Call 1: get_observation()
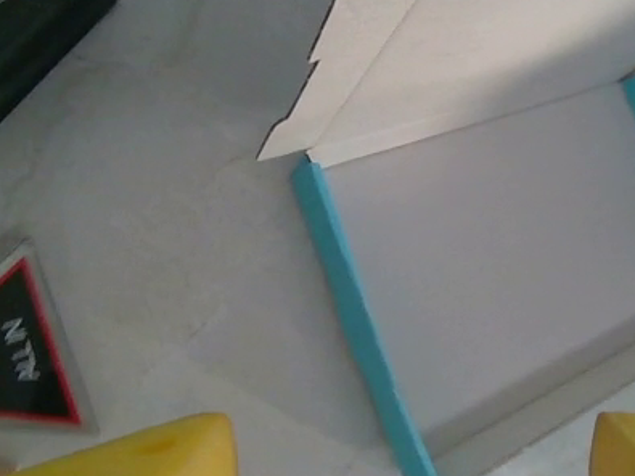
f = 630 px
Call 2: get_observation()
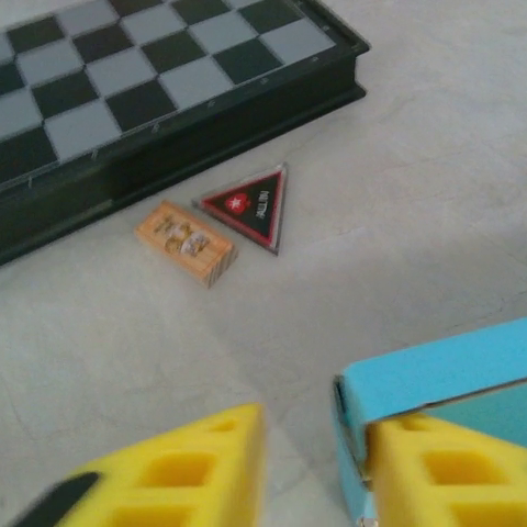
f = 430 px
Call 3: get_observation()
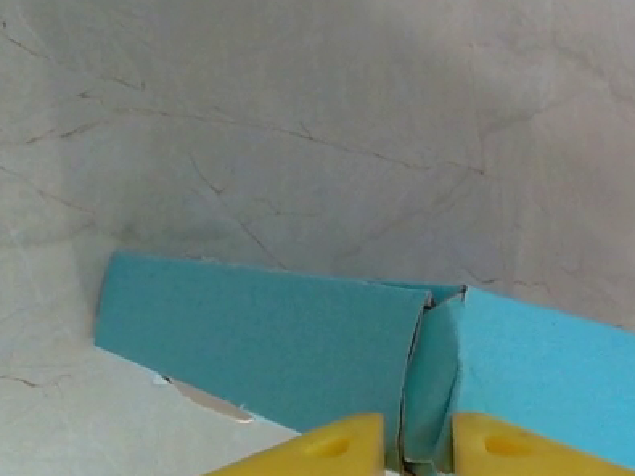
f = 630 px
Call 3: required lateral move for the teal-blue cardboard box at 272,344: left
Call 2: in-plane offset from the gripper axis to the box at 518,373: right by 1.5 in and up by 0.7 in
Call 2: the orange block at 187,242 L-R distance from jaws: left by 3.0 in
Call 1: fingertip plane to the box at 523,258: 7.5 in
